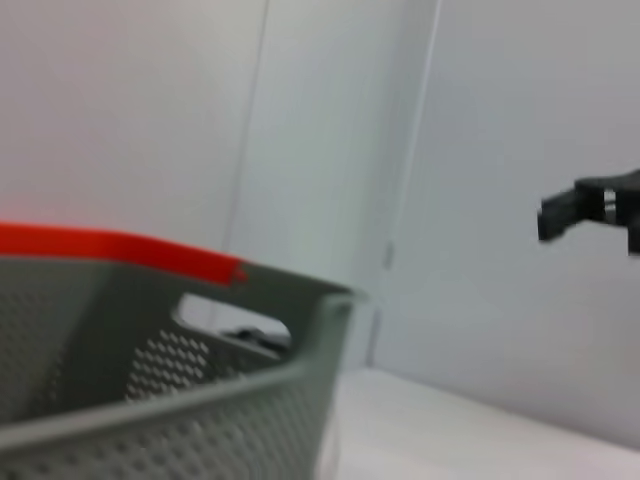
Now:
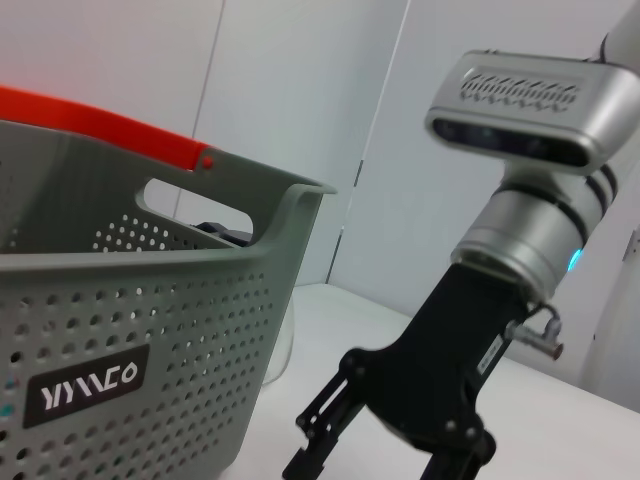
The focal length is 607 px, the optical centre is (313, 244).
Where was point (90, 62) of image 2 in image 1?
[123, 190]
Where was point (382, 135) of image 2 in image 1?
[408, 217]
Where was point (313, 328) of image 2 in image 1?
[360, 422]
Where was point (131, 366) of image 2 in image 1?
out of view
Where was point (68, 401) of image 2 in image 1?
out of view
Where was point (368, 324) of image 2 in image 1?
[416, 411]
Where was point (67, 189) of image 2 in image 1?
[108, 313]
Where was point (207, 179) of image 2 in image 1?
[240, 291]
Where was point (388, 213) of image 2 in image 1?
[423, 293]
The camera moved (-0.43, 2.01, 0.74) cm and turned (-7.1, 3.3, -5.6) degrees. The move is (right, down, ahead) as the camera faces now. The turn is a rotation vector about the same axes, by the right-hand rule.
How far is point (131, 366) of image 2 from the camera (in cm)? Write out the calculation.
In image 1: out of view, so can't triangulate
Depth ≈ 26.3 cm
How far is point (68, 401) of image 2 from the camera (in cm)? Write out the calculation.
In image 1: out of view, so can't triangulate
Depth ≈ 24.0 cm
